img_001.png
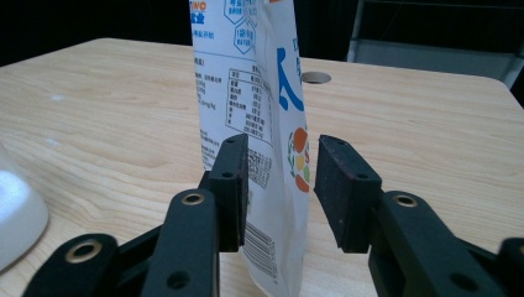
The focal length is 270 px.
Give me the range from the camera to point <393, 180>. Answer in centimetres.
21.9 cm
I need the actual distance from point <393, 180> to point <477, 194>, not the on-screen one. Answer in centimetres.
6.0 cm
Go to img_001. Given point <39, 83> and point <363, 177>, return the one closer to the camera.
point <363, 177>
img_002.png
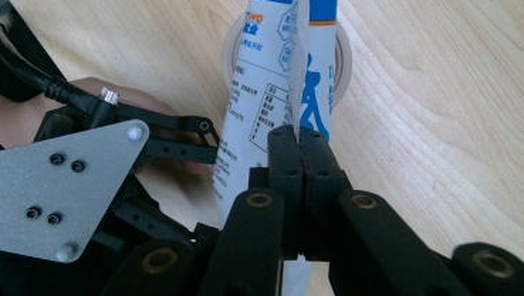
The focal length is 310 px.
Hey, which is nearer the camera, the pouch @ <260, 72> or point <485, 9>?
the pouch @ <260, 72>
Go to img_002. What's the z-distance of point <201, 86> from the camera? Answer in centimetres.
27.6 cm
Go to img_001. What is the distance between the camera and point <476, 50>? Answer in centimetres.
125.8 cm
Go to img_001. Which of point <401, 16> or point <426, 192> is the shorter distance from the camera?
point <426, 192>
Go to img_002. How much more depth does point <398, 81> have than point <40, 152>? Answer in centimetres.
15.5 cm
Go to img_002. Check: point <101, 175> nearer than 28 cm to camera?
yes
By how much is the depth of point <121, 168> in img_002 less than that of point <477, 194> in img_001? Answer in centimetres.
6.1 cm
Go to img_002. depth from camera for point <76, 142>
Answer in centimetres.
12.9 cm
